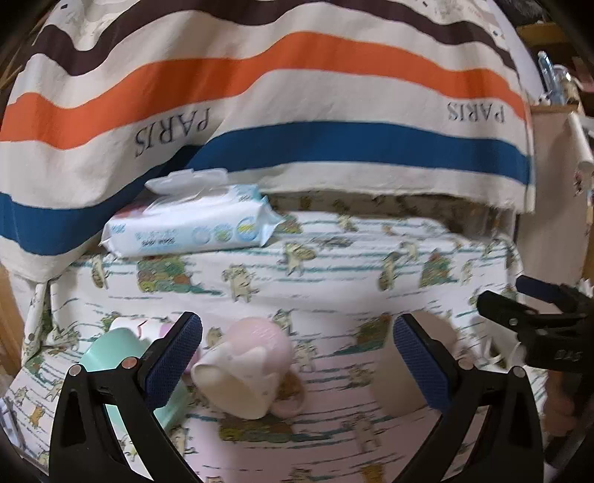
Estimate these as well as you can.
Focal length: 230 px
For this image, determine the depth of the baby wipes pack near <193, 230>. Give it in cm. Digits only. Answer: 22.4
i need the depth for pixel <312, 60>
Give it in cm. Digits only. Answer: 23.1
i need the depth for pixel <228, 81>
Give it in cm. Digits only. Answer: 24.9
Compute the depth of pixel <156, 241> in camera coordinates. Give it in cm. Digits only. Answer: 21.5
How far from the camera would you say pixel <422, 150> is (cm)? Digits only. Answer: 29.9
